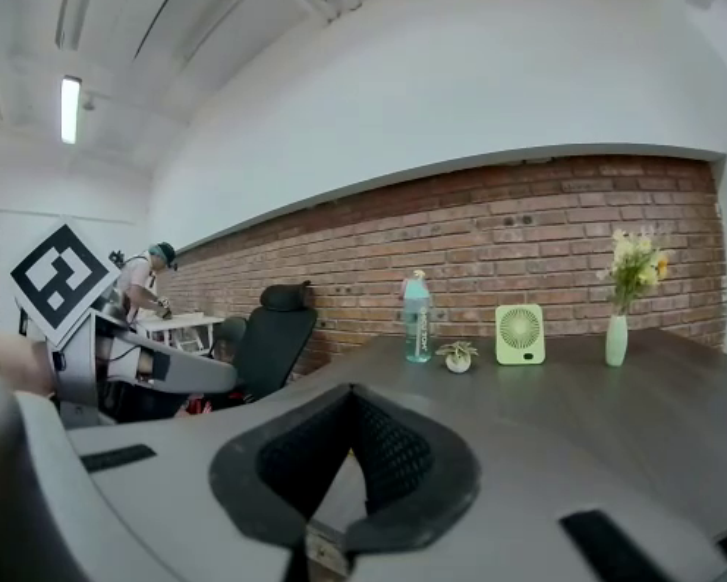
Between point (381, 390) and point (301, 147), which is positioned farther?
point (301, 147)

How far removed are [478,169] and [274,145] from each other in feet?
3.625

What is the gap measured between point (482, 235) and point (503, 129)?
401mm

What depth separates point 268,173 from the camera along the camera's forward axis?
3.679 feet

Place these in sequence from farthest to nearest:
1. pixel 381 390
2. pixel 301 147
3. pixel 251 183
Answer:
pixel 251 183, pixel 301 147, pixel 381 390

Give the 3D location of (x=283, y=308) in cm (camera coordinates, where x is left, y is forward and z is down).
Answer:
(40.1, 107.1, 9.1)

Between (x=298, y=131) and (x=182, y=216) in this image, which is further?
(x=182, y=216)

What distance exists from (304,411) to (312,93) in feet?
4.808

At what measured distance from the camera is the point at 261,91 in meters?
1.166

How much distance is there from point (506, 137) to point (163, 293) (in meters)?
3.918

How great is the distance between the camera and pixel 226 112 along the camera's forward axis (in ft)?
4.565

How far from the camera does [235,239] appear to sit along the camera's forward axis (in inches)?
59.73

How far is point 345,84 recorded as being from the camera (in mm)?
859

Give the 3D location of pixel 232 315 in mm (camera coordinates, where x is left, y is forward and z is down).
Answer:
(1025, 1576, 204)

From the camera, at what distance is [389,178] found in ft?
2.764

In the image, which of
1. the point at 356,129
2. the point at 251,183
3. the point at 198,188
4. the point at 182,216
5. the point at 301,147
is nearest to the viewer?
the point at 356,129

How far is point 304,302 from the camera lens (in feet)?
3.359

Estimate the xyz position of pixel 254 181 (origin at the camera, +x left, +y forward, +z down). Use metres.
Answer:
(0.675, 1.186, -0.675)

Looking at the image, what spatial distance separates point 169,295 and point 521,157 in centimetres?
364.9

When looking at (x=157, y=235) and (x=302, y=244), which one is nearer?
(x=302, y=244)

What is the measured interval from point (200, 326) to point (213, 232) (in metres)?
0.761

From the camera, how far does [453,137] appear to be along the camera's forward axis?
67.9cm

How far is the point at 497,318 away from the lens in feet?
1.883
